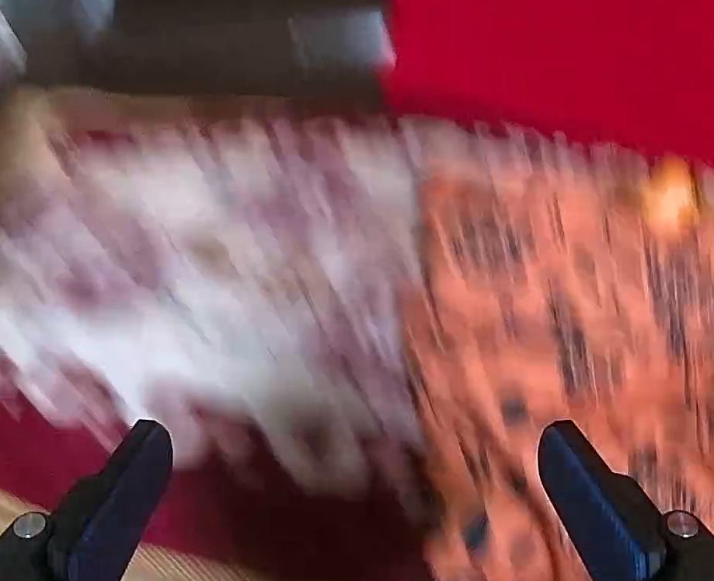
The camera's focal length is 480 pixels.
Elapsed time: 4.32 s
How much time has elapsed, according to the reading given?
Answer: The elapsed time is 4.32 s.
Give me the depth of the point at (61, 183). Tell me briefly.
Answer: 14.3 in or so.
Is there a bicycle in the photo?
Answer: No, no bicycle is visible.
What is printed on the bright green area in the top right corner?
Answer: That area is red, and it looks plain.
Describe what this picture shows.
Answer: A blurry view past two dark gripper fingers shows patterned fabric-like surfaces, one white and maroon and one orange with dark marks, with a plain red area at the top right.
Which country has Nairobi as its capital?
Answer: Kenya
